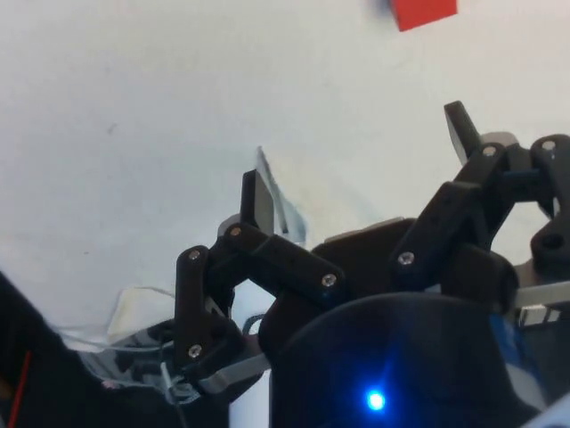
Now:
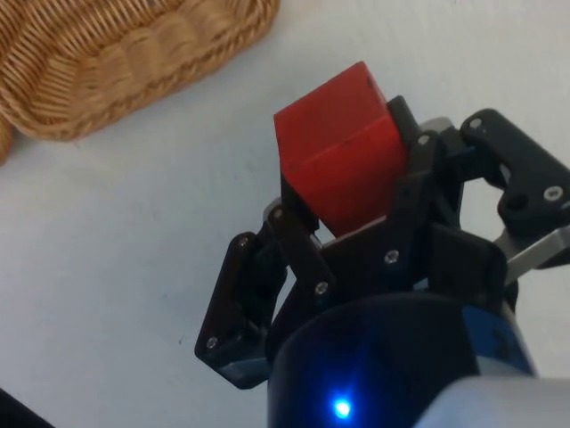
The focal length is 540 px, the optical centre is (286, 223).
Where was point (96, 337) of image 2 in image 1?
[19, 106]
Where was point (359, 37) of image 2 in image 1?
out of view
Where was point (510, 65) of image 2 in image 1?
out of view
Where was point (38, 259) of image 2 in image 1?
out of view
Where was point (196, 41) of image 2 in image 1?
out of view
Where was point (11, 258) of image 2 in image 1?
out of view
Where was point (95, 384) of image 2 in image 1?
[5, 165]
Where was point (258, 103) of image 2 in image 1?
out of view
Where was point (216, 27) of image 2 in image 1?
out of view
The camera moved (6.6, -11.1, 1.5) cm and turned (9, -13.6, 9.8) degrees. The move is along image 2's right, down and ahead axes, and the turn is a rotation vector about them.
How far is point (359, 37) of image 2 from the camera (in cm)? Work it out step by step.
In image 1: out of view, so can't triangulate
Estimated depth ≈ 38.4 cm
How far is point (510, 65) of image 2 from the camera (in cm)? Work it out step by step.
In image 1: out of view, so can't triangulate
Estimated depth ≈ 40.0 cm
